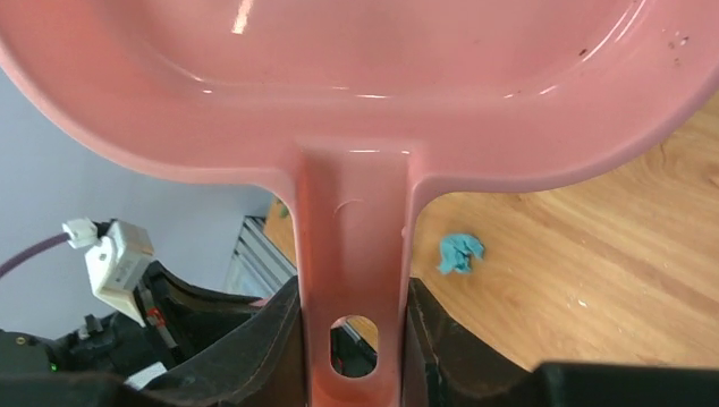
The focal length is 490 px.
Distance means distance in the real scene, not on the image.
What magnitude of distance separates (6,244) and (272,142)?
753 mm

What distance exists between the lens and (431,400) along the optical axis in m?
0.069

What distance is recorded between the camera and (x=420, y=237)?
23.70 inches

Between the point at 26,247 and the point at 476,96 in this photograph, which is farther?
the point at 26,247

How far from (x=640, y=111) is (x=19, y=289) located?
849mm

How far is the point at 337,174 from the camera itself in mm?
103

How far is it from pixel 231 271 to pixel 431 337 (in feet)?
2.893

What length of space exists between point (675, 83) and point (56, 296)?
0.868m

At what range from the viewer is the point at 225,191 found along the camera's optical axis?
2.796 feet

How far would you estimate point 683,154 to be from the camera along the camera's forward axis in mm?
404

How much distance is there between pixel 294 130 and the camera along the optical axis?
10.7 cm

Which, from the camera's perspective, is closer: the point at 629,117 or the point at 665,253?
the point at 629,117

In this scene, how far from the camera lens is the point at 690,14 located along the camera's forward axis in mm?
92

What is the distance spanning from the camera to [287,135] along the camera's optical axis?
0.106 m

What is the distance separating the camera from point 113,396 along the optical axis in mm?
33

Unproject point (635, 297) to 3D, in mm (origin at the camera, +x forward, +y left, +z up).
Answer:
(420, -240, -82)

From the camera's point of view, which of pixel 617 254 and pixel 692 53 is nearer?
pixel 692 53

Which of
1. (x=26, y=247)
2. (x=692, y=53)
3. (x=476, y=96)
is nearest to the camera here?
(x=692, y=53)

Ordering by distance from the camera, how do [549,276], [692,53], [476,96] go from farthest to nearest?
[549,276], [476,96], [692,53]

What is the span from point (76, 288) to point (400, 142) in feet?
2.696

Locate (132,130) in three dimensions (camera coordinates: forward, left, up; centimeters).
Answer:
(9.9, 4.6, 1.5)

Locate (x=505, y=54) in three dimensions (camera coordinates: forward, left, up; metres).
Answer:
(0.112, -0.033, 0.034)

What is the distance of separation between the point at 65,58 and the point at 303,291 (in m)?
0.069
